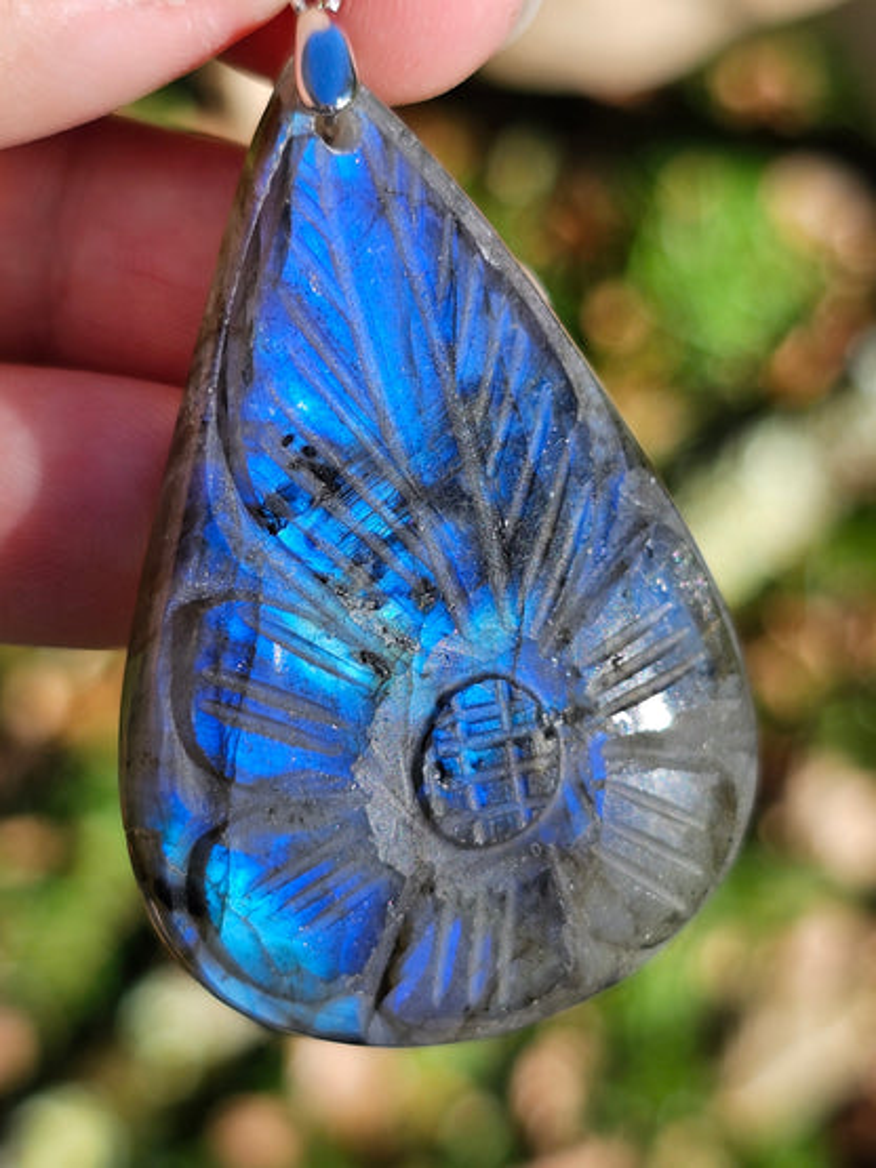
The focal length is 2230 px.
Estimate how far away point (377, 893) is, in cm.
12.4
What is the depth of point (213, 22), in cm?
12.8
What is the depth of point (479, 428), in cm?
12.6
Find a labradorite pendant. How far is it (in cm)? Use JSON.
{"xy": [409, 626], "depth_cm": 12.5}
